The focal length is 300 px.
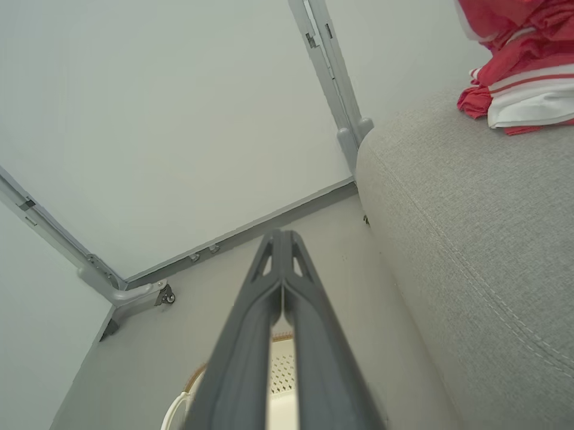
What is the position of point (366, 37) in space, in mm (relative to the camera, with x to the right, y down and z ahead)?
(200, -451, 746)

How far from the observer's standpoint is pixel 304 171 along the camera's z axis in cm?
92.7

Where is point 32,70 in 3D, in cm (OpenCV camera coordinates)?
(-66.1, -37.6, 70.2)

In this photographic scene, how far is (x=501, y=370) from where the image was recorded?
0.217 meters

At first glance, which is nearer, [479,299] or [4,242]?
[479,299]

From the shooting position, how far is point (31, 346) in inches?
27.00

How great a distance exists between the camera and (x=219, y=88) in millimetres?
781

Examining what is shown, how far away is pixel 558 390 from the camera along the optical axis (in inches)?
7.15

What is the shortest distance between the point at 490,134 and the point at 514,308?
205mm

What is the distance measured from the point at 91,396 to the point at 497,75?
1.156 metres

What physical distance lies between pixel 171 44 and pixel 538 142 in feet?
2.535

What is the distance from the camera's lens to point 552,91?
0.878 feet

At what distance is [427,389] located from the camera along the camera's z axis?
0.482 metres

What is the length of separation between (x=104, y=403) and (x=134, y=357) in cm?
13.4

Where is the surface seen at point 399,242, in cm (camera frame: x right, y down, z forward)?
(13.7, 3.4, 36.7)

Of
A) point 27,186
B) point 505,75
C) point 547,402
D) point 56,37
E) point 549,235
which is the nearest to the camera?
point 547,402

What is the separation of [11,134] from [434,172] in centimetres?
106.5

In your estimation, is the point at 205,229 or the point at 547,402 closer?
the point at 547,402

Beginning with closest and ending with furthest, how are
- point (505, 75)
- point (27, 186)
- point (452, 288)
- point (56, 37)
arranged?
1. point (452, 288)
2. point (505, 75)
3. point (56, 37)
4. point (27, 186)

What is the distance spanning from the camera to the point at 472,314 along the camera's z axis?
0.244m

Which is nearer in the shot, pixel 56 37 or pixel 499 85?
pixel 499 85

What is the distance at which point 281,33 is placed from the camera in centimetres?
72.9

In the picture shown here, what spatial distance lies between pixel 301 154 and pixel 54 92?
70.4cm
